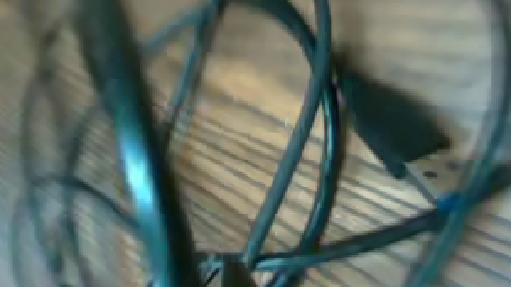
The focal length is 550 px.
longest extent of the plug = 0.046 meters.
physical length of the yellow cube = Can't see any yellow cube.
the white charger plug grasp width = Not found.
